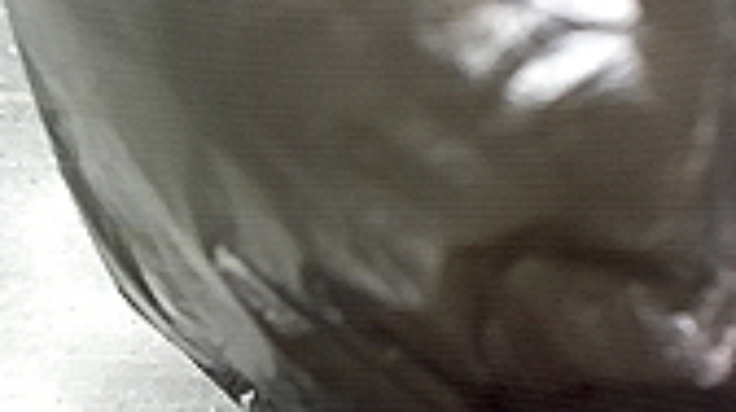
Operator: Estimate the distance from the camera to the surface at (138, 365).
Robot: about 21.7cm
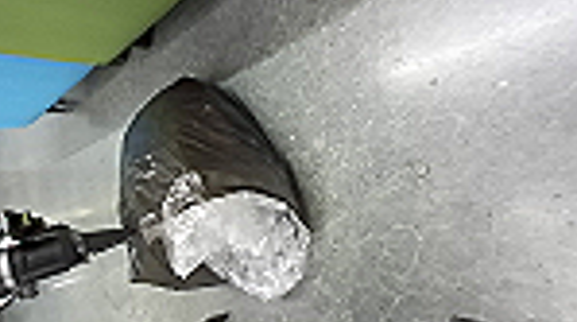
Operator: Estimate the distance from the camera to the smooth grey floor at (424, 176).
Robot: about 44.6cm
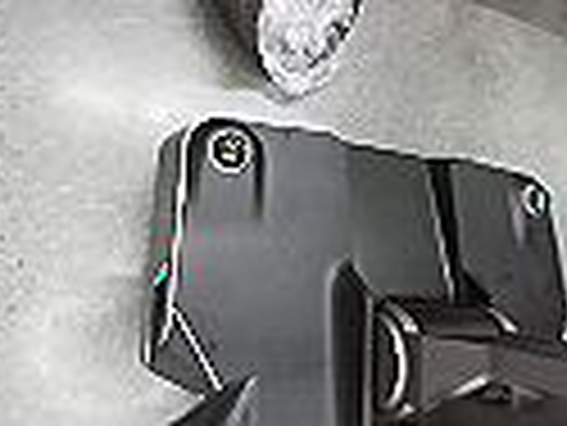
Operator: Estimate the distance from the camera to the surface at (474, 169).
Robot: about 68.3cm
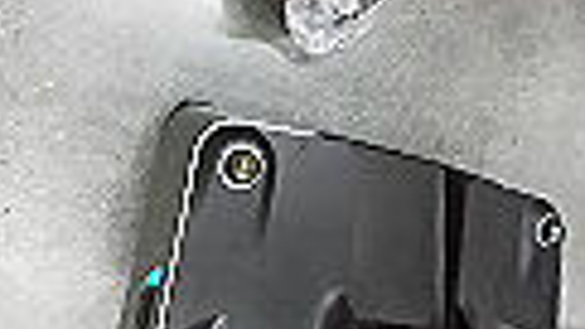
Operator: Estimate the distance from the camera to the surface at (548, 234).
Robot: about 73.7cm
